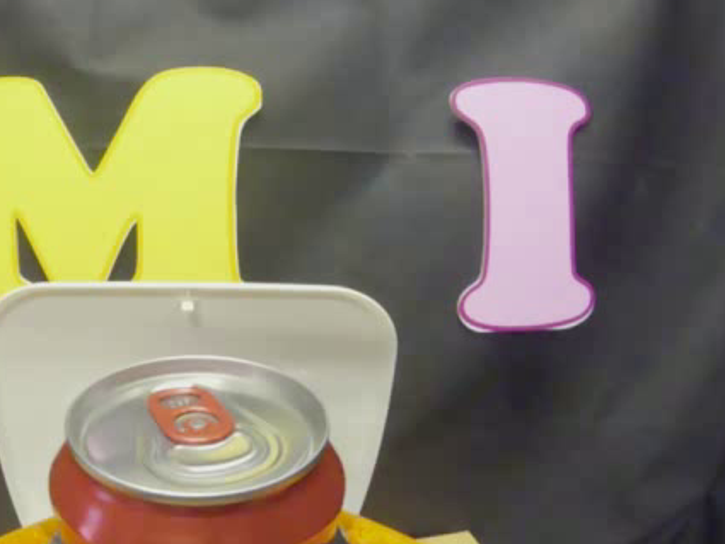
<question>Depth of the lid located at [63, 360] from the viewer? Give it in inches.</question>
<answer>8.0</answer>
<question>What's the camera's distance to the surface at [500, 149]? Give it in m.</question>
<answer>0.563</answer>
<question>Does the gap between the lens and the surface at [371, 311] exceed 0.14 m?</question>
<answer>Yep</answer>
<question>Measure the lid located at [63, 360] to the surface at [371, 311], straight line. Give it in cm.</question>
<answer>13.4</answer>
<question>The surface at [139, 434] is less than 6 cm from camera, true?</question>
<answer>Nope</answer>
